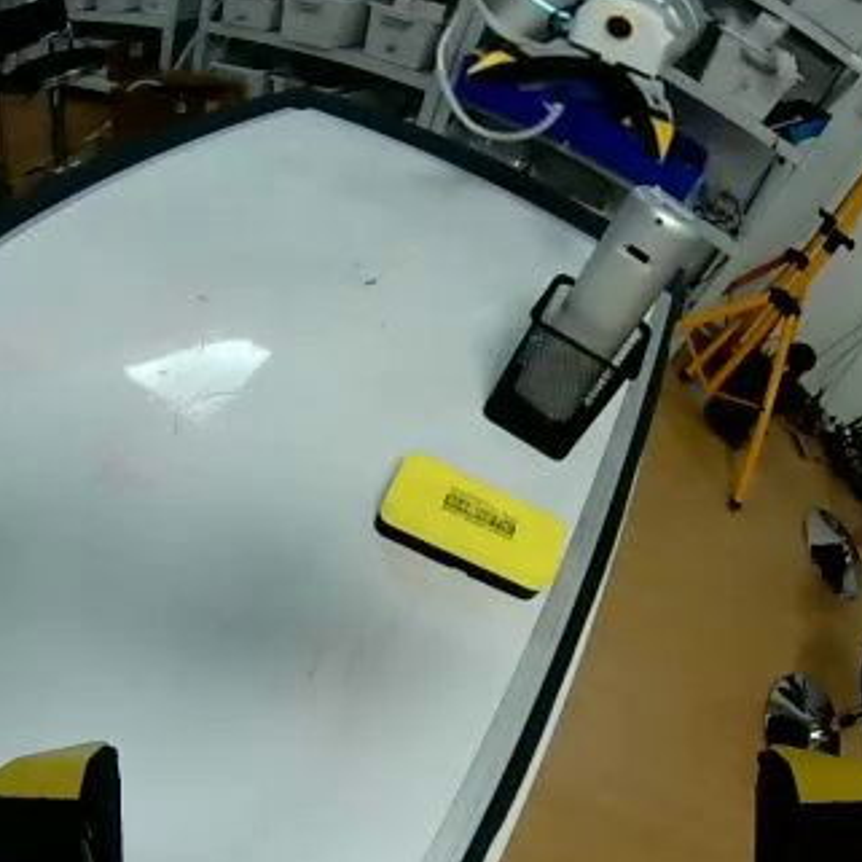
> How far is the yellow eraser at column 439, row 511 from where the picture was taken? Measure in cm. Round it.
About 33 cm.
